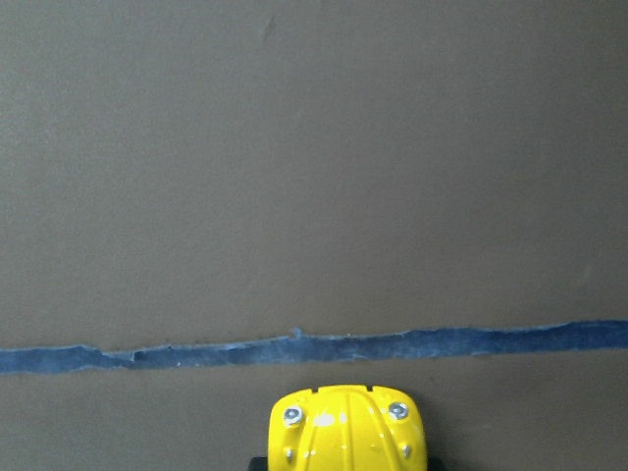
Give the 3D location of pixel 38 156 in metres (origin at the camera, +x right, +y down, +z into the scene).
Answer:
(-0.093, -0.028, 0.154)

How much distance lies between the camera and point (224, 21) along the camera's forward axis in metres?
0.153

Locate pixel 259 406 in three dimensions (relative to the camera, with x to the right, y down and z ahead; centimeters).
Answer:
(-1.9, 5.7, 15.4)

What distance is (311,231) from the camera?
0.153 meters

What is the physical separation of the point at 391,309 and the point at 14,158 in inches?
5.40

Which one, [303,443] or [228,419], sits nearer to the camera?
[303,443]

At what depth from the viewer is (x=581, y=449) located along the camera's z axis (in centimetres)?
15.4

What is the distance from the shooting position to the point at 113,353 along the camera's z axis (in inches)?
6.08

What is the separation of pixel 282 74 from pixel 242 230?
0.054 m

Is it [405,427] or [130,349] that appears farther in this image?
[130,349]

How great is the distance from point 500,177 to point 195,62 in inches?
4.29

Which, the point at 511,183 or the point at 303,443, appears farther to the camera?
the point at 511,183

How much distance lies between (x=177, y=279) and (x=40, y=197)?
54 mm

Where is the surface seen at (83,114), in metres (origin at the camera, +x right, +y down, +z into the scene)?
(-0.078, -0.042, 0.154)

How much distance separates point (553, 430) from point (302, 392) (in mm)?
86

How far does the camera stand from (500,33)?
0.152 m

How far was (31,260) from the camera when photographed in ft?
0.507

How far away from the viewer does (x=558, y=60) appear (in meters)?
0.152

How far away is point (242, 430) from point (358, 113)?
0.114 m

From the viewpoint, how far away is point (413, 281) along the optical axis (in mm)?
153

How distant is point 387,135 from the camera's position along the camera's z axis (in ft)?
0.501
